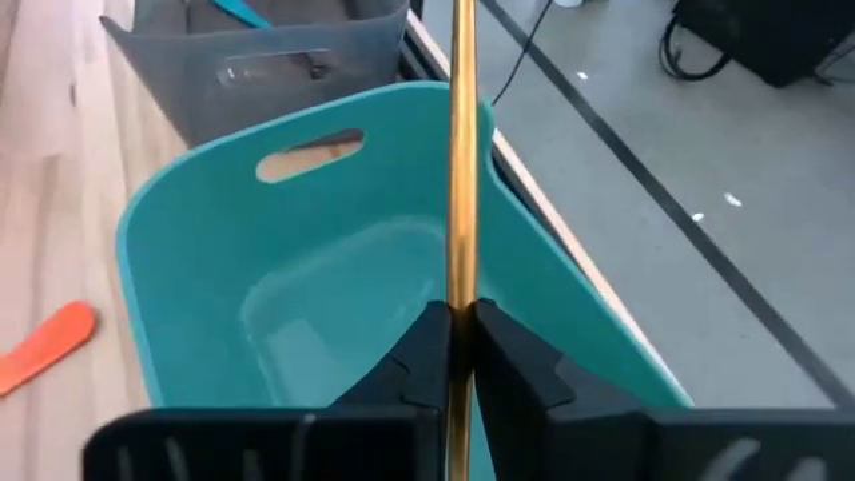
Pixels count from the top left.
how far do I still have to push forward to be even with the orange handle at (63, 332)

In the gripper's forward direction, the gap from the tips to the orange handle at (63, 332) measures 6.8 centimeters.

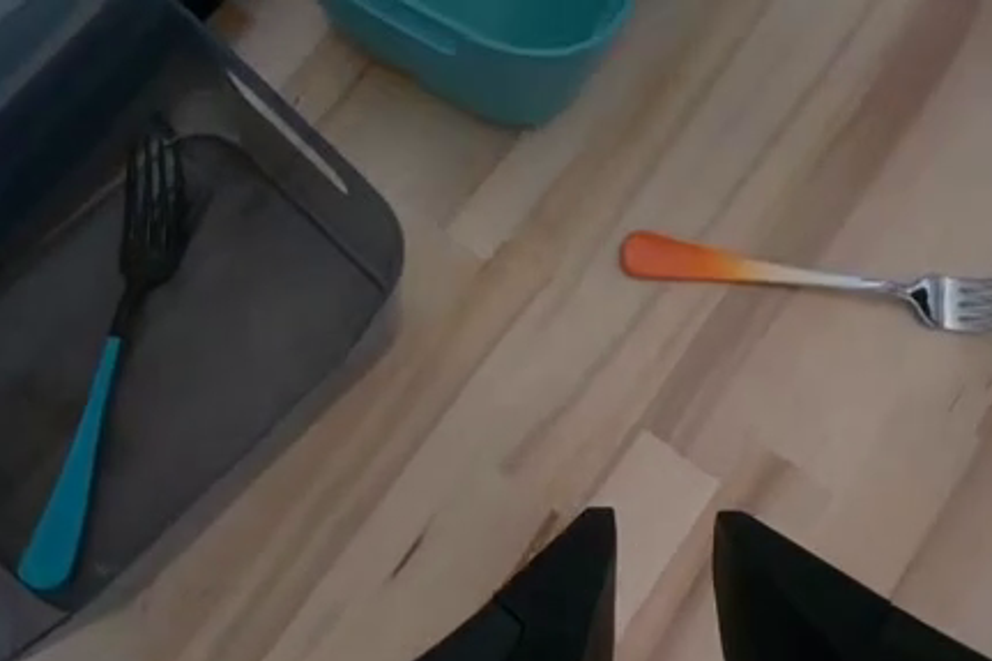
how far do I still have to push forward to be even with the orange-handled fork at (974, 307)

In the gripper's forward direction, the gap from the tips to the orange-handled fork at (974, 307) measures 25.8 centimeters.

